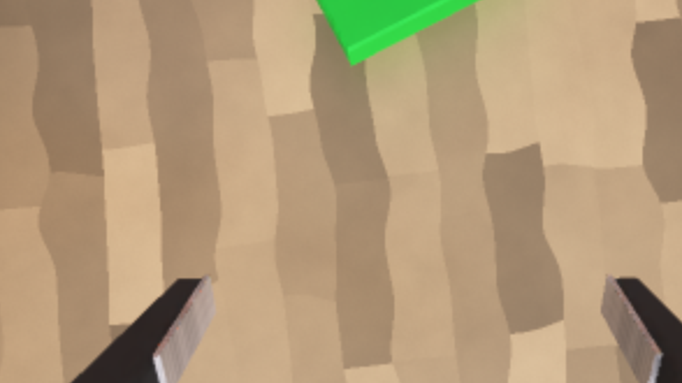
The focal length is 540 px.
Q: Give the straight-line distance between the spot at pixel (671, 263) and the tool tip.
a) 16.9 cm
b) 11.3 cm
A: a) 16.9 cm
